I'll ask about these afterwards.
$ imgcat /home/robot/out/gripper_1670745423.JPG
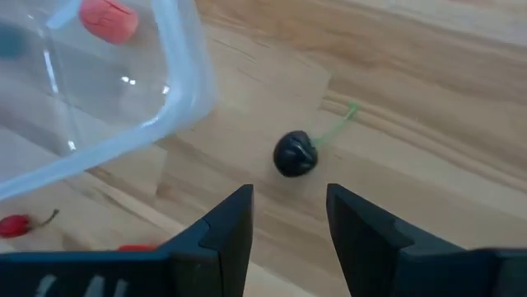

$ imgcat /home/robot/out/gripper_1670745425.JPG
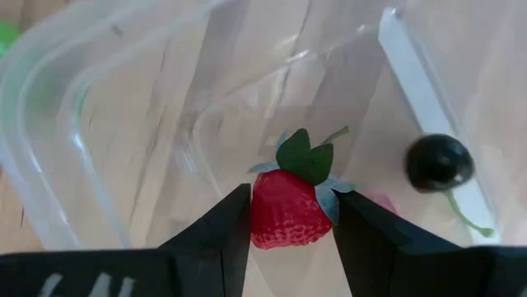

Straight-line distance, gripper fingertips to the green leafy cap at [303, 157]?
I estimate 0.7 inches.
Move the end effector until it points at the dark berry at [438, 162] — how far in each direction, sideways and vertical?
Correction is 2.6 inches right and 0.3 inches up.
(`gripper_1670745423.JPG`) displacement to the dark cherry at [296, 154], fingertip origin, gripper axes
Move the gripper 0.2 inches right, 0.1 inches up and 1.6 inches forward.
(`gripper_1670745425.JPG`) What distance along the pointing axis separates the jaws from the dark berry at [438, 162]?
That'd be 0.6 inches.
